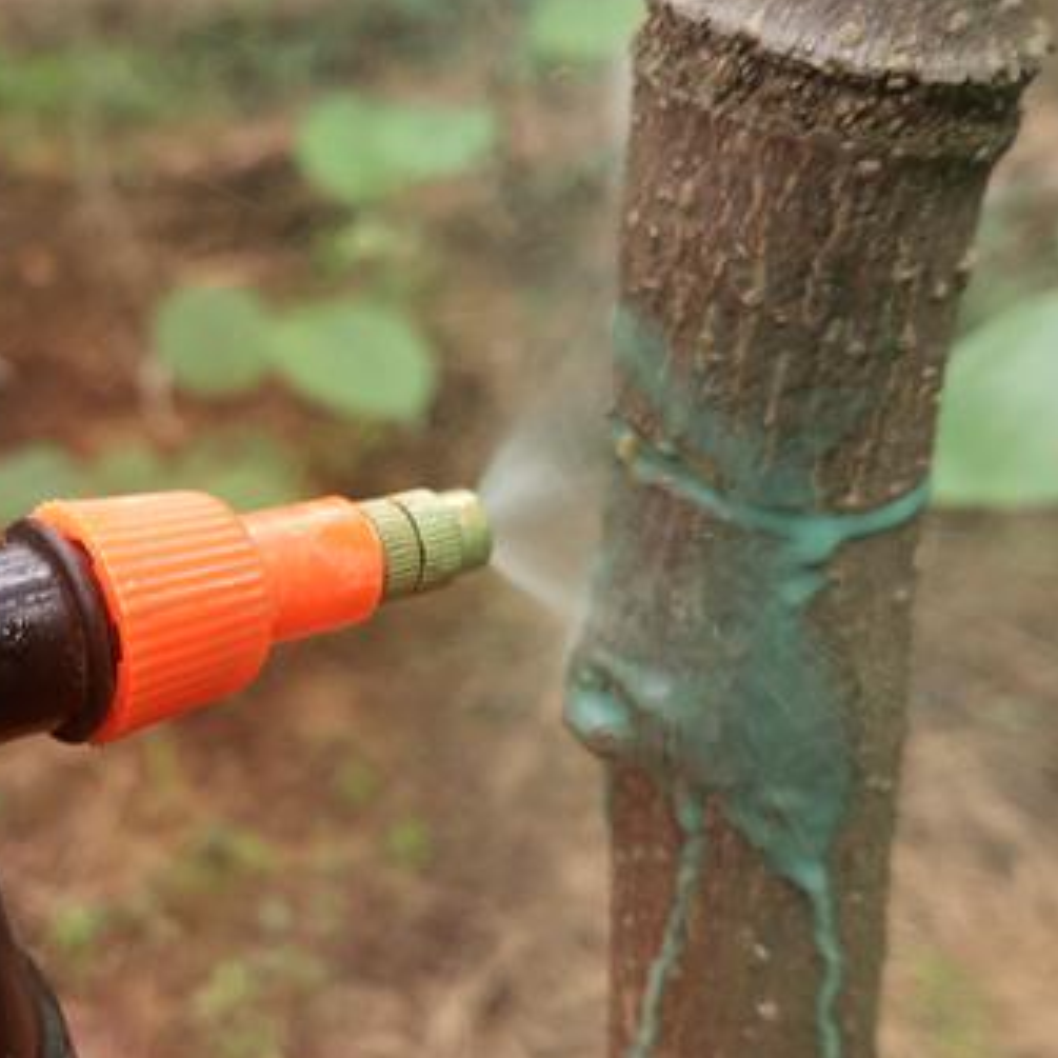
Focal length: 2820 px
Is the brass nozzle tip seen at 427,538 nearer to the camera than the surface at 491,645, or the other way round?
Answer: brass nozzle tip seen at 427,538
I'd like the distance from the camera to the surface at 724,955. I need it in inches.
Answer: 16.6
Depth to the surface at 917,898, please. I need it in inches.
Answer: 27.5
